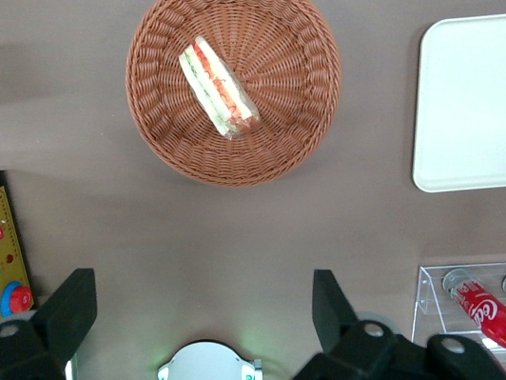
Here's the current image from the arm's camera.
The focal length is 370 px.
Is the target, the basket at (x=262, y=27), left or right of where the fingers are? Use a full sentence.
To bring the tool in line with the basket at (x=262, y=27), nudge it right.

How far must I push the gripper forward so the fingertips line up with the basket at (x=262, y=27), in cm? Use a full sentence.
The fingertips would come level with the basket at (x=262, y=27) after a forward move of 39.0 centimeters.

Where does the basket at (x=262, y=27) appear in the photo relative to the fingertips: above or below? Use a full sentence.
The basket at (x=262, y=27) appears above the fingertips in the photo.

